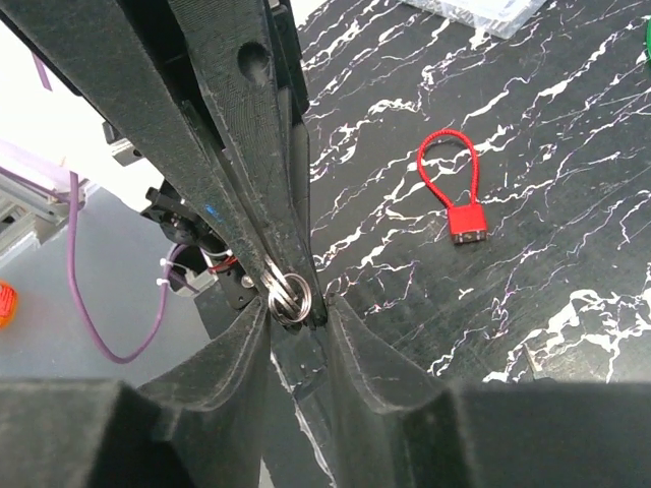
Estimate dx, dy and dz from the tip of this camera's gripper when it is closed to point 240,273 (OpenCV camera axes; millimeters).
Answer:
(-88, 17, 382)

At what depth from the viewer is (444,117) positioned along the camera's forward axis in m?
0.52

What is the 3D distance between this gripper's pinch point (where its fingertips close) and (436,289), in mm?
315

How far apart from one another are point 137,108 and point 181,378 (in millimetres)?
64

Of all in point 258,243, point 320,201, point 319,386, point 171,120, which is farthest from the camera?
point 320,201

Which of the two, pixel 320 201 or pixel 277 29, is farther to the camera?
pixel 320 201

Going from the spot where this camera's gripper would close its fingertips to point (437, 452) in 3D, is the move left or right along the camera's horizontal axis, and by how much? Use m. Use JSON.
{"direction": "right", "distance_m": 0.025}

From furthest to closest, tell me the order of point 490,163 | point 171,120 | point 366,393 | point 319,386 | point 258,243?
point 490,163
point 319,386
point 258,243
point 171,120
point 366,393

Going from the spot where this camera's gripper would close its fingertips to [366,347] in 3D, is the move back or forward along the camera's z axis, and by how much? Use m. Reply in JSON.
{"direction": "back", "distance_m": 0.051}

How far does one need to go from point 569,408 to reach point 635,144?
488 millimetres

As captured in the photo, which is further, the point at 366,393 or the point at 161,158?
the point at 161,158

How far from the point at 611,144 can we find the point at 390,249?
23.3 cm

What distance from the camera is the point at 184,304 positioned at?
1.801 ft

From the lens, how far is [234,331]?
0.11 metres

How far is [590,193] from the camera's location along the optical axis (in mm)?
421

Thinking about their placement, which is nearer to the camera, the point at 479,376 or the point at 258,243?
the point at 258,243

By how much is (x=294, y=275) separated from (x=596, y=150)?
42.1 cm

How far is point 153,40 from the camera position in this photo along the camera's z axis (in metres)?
0.10

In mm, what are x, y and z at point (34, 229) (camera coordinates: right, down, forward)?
(-514, -26, 747)

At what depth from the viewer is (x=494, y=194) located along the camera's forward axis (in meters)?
0.46

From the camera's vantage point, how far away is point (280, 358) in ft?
1.54

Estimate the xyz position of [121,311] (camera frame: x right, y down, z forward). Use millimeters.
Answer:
(-279, 92, 585)

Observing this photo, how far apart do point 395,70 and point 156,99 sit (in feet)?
1.73

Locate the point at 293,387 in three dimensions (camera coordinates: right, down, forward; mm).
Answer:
(-33, 148, 449)

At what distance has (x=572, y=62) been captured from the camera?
1.592 ft

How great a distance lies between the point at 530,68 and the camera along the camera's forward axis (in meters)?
0.50

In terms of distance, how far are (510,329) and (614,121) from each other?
23.3 centimetres
